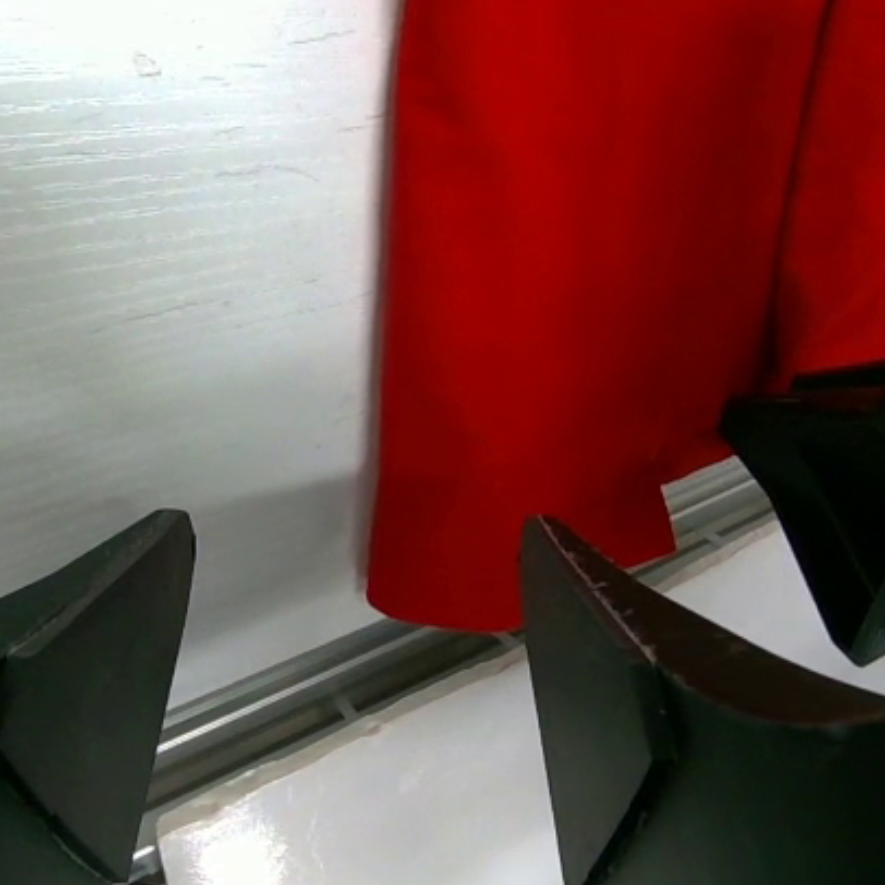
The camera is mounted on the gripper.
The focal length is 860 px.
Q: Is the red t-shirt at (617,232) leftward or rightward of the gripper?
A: Right
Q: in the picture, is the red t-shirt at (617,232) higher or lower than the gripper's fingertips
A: Higher
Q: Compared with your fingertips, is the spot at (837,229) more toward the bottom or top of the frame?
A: Top
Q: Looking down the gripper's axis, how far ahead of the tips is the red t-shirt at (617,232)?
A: Approximately 0.073 m
